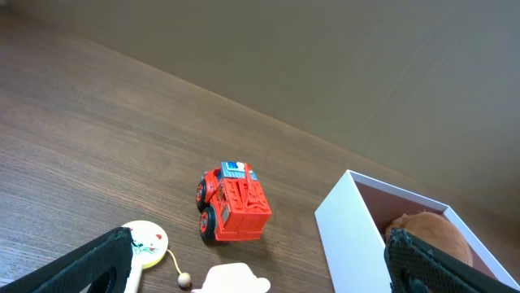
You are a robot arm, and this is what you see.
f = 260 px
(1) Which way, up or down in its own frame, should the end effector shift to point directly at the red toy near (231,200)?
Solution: Down
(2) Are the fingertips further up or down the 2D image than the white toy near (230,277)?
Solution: Up
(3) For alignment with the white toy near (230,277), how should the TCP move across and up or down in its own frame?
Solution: 25mm left; 123mm down
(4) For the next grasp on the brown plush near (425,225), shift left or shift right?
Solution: Right
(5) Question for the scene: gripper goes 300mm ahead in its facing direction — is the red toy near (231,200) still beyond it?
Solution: No
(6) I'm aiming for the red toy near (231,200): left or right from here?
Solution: Left
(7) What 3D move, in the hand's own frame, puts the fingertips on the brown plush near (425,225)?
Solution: 224mm right; 180mm down; 204mm forward
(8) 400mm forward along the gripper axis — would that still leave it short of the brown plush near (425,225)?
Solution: No
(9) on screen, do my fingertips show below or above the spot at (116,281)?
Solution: Above
